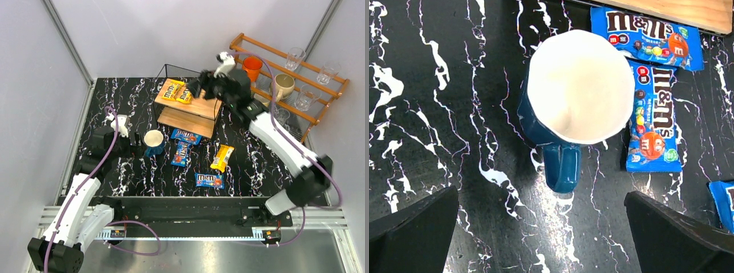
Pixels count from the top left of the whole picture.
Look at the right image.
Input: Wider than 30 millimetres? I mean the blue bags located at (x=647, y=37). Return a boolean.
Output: true
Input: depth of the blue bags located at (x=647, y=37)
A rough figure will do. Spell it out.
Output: three hundred twenty-six millimetres
